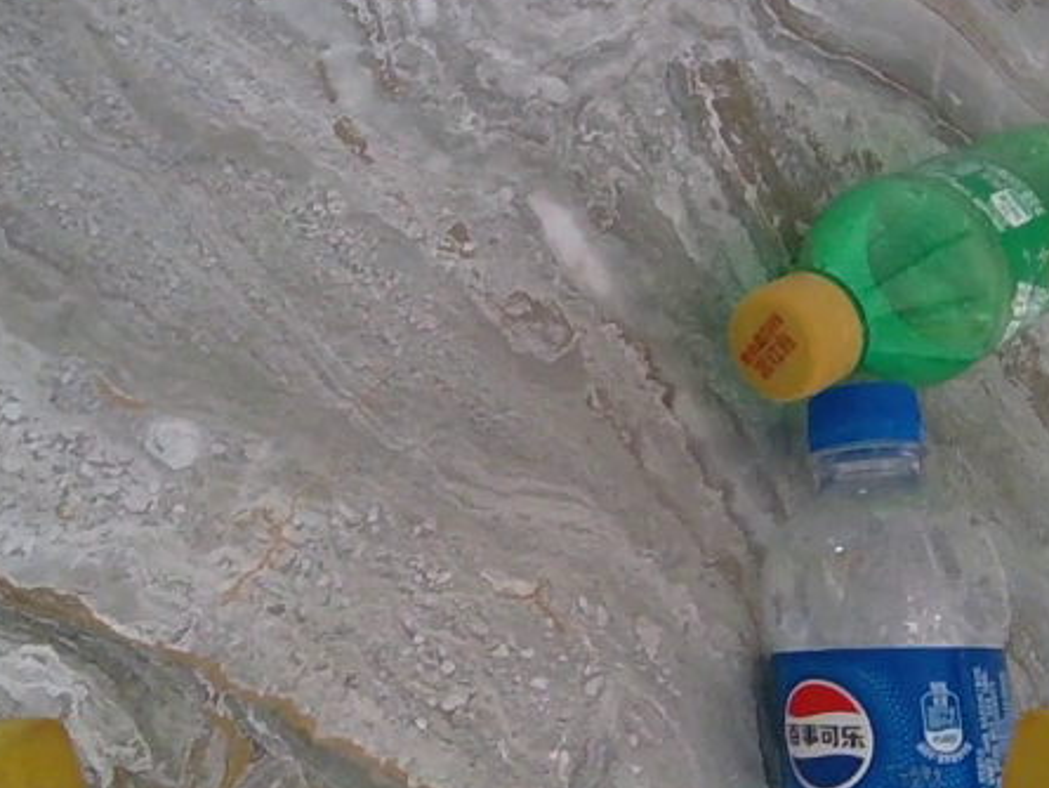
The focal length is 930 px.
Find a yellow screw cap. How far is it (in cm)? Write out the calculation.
Position in the image: (797, 329)
Endpoints: (740, 364), (854, 307)
Apparent size = sqrt((854 - 740)**2 + (364 - 307)**2) = 127 px
Real size ~ 3.1 cm
Distance = focal length * real size / apparent size = 930 * 3.1 / 127 = 22.7 cm
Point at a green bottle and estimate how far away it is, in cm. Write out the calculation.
Position in the image: (939, 258)
Endpoints: (876, 181), (985, 352)
Apparent size = sqrt((985 - 876)**2 + (352 - 181)**2) = 203 px
Real size ~ 5.5 cm
Distance = focal length * real size / apparent size = 930 * 5.5 / 203 = 25.2 cm
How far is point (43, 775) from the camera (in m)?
0.088
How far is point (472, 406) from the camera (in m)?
0.221
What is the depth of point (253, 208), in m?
0.200
